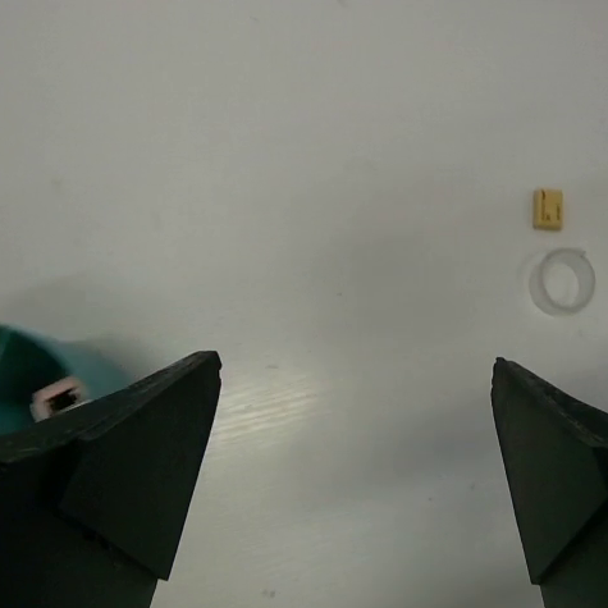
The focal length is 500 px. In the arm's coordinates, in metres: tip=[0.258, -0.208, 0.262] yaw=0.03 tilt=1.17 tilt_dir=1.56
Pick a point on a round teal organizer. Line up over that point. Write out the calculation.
Round teal organizer: at (18, 361)
Going straight down, the gripper lands at: (330, 422)
Offset right in the image ~ -0.189 m
Offset up in the image ~ 0.027 m
Image right, in the arm's axes = (cos(yaw), sin(yaw)) = (cos(0.03), sin(0.03)) = (1.000, 0.030)
Image up, in the arm's axes = (-sin(yaw), cos(yaw)) = (-0.030, 1.000)
Move = offset right * image right + offset up * image up = -0.189 * (1.000, 0.030) + 0.027 * (-0.030, 1.000) = (-0.190, 0.021) m
Goal = tip + move = (0.258, -0.208) + (-0.190, 0.021) = (0.068, -0.187) m
Distance to move = sqrt((-0.190)**2 + 0.021**2) = 0.191 m
Lined up before moving (within 0.02 m)? 0.191 >= 0.02, so no
